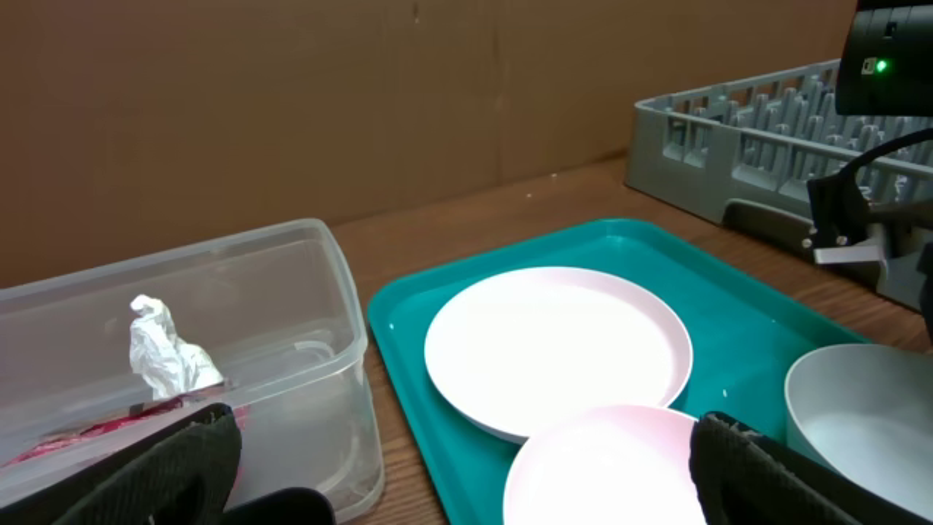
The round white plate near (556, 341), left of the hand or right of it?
right

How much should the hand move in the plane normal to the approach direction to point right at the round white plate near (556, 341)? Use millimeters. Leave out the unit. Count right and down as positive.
[67, 139]

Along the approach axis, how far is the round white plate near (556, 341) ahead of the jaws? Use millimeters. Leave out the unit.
227

